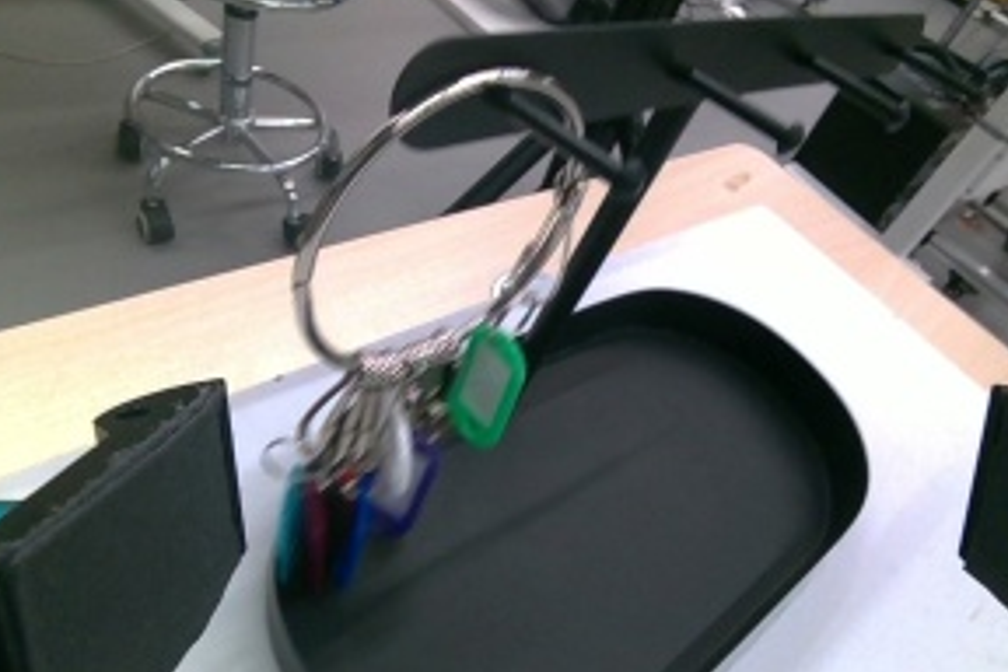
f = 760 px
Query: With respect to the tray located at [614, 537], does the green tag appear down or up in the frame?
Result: Up
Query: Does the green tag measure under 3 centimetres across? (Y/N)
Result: Y
